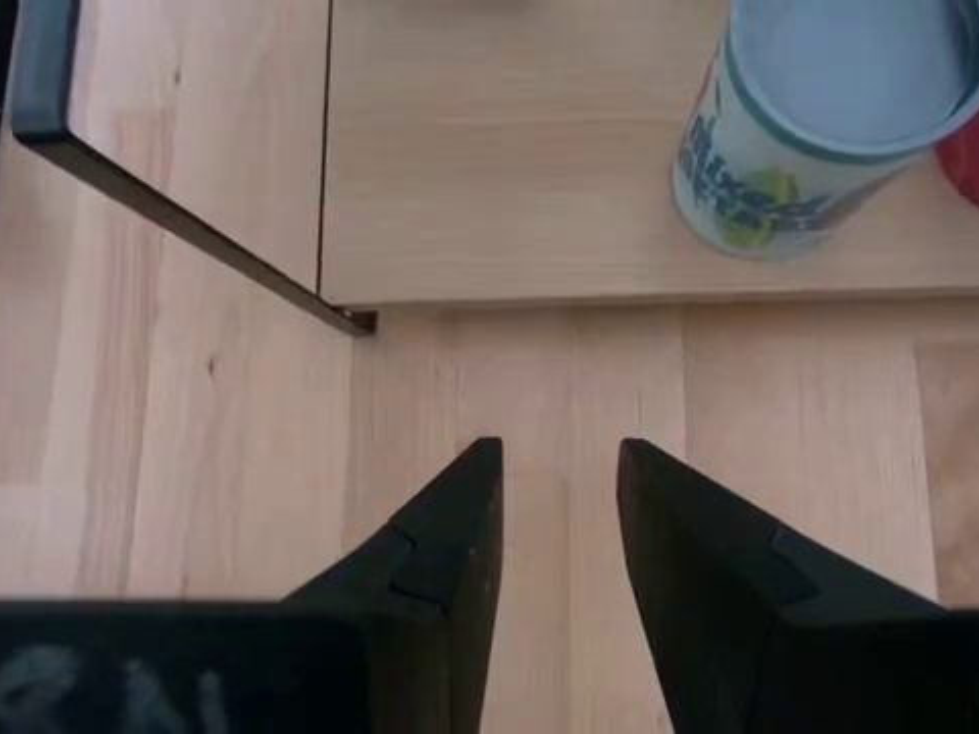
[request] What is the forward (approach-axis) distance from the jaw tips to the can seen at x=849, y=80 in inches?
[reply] 3
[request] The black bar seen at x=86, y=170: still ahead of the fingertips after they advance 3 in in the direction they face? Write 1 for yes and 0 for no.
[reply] 0
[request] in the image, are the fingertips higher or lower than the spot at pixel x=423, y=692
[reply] higher
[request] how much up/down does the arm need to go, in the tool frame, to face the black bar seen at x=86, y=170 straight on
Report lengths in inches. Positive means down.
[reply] -2
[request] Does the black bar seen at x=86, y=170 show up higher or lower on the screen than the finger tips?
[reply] higher
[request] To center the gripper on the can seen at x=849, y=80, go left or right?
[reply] right
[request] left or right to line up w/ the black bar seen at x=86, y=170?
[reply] left
